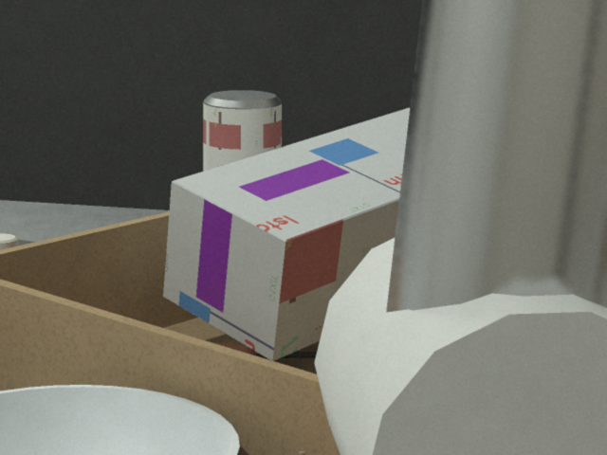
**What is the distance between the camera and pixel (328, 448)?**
Around 70.2 cm

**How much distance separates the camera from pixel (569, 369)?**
Around 46.3 cm

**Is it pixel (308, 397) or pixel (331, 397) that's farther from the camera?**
Pixel (308, 397)

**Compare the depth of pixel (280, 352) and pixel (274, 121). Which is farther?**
Pixel (274, 121)

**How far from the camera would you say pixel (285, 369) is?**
Around 71.6 cm

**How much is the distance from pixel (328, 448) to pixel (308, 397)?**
Around 2.4 cm

